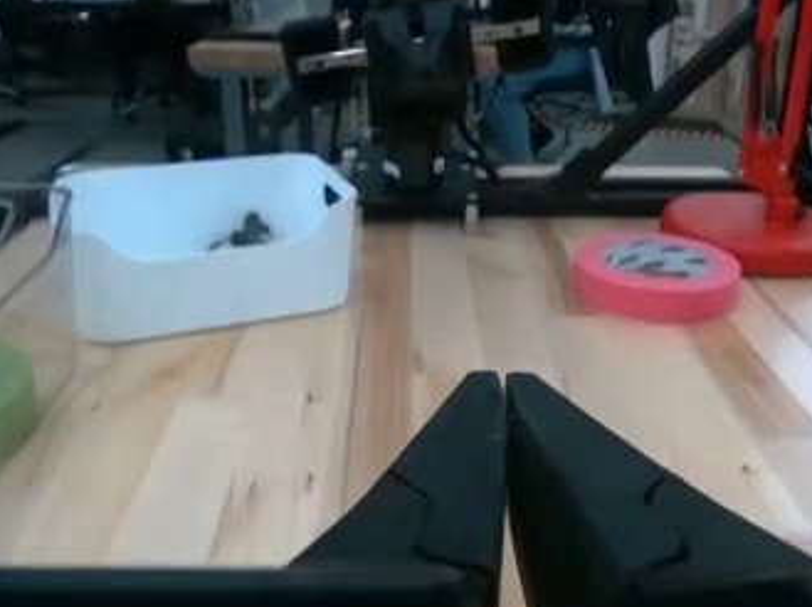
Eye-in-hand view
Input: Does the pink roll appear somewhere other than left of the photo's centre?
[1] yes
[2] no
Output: 1
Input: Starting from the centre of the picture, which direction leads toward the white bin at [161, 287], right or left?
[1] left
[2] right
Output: 1
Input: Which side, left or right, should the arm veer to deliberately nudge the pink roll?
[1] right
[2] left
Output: 1
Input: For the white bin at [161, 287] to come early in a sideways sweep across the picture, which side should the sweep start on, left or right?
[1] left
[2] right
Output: 1
